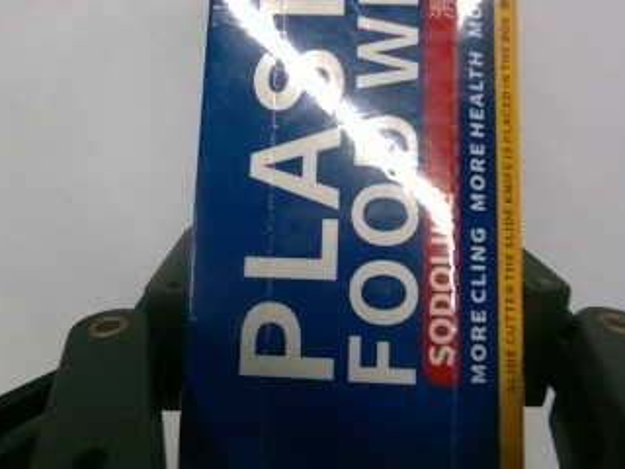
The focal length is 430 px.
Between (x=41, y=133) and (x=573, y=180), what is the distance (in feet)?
0.772

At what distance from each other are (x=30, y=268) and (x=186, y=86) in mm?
104

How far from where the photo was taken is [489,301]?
0.230ft

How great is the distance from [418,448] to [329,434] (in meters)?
0.015

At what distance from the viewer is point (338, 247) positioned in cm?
7.3

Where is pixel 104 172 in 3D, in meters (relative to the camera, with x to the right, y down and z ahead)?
(-0.092, -0.027, 0.188)

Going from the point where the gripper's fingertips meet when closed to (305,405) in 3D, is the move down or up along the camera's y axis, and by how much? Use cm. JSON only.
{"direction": "down", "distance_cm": 2.2}

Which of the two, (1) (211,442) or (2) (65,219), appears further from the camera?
(2) (65,219)

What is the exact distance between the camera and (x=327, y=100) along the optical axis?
0.076 meters

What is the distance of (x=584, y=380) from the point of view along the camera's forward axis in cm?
6.4

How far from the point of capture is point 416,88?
76mm

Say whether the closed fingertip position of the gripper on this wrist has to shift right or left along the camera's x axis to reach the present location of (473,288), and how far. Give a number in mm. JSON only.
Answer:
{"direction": "right", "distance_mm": 18}

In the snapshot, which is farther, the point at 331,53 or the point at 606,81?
the point at 606,81

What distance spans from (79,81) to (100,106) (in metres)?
0.019

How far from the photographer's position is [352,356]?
70mm

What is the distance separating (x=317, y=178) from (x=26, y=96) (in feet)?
0.639

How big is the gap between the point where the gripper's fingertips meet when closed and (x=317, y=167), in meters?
0.042

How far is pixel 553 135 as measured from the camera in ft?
0.588

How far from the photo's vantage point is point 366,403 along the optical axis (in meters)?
0.069

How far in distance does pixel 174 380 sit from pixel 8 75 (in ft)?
0.673

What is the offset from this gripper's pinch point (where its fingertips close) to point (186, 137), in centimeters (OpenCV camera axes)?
(-6.5, -5.0, 7.7)

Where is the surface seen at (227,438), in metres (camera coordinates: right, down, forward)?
(-0.014, 0.034, 0.070)

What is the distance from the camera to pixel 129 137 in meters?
0.191

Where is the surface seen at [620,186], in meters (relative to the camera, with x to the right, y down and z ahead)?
(0.127, -0.020, 0.174)

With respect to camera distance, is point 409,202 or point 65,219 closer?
point 409,202
